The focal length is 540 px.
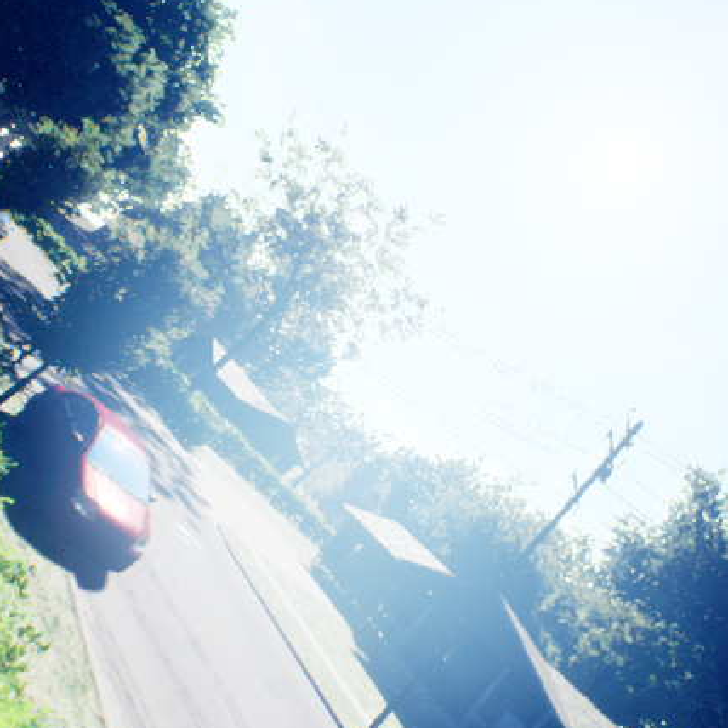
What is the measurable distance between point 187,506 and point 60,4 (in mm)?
41128

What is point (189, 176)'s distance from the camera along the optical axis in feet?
185

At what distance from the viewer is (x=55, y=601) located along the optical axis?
25.1 ft

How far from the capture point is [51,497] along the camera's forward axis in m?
9.20

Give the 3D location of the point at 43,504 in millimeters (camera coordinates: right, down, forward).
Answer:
(-5068, 2286, 9208)

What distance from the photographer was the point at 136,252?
1201 cm

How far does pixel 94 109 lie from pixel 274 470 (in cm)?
3389

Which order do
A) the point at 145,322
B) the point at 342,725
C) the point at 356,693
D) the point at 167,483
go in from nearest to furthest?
the point at 145,322, the point at 342,725, the point at 356,693, the point at 167,483

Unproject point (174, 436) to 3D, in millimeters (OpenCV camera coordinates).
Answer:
(-10464, 4189, 31740)

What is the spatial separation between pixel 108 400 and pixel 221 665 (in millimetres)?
15710

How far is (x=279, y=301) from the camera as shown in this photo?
41976 millimetres

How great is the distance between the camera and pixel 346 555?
38.4 metres

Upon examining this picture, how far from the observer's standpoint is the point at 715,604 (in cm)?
4095

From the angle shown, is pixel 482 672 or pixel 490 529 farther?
pixel 490 529

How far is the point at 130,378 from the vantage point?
111ft

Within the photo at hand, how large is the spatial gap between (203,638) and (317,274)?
3327 centimetres

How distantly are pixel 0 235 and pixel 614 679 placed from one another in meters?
69.1

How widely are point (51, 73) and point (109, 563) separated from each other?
48.1 meters

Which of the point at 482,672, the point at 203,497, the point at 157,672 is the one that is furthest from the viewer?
the point at 482,672

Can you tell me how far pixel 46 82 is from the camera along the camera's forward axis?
45988 millimetres

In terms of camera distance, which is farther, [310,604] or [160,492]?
[310,604]

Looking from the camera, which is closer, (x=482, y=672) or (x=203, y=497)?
(x=203, y=497)

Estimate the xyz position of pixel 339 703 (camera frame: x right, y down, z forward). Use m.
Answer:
(-0.63, 9.56, 15.01)
